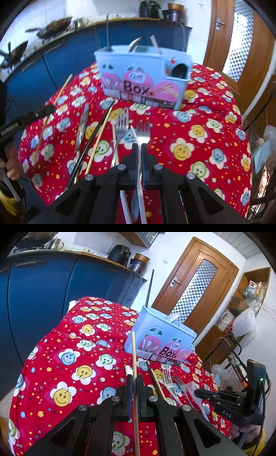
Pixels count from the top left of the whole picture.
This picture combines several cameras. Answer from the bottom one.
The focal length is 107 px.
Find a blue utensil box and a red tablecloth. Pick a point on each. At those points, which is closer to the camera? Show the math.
Blue utensil box: at (162, 342), depth ≈ 23.8 cm
Red tablecloth: at (65, 363), depth ≈ 15.3 cm
Comparison: 15.3 < 23.8
Closer: red tablecloth
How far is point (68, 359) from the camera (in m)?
0.160
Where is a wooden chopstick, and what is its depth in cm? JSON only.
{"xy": [134, 369], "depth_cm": 13.4}
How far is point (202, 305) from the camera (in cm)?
123.0
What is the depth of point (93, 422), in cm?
6.1
